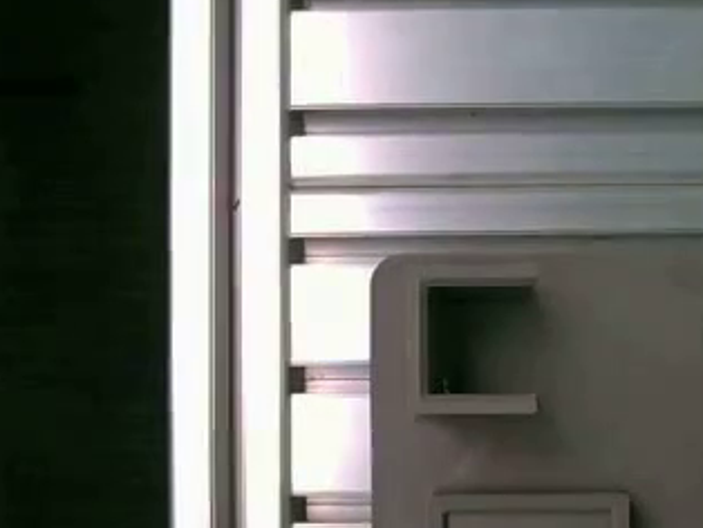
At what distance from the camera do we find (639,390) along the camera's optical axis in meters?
0.255

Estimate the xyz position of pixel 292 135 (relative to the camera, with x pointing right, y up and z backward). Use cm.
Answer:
(-1.8, 4.0, -29.2)

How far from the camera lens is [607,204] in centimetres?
27.2

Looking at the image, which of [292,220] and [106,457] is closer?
[292,220]

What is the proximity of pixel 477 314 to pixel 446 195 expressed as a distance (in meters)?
0.040

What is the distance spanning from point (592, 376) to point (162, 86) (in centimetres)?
103.4

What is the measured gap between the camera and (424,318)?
0.229 metres

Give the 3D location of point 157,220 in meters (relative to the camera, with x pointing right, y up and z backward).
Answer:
(-0.242, 0.052, -1.190)

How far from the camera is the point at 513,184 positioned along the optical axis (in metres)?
0.278

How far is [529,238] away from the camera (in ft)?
0.901

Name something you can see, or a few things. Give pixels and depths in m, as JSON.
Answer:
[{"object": "desk", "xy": [666, 45], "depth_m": 0.275}]

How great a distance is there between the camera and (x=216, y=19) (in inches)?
11.68

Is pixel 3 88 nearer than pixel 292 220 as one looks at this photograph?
No

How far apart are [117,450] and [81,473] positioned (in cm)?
5.4

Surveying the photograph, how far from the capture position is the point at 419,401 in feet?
0.737

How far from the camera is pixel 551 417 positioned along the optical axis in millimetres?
258

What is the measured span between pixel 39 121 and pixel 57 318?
10.07 inches

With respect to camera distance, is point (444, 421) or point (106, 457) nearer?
point (444, 421)
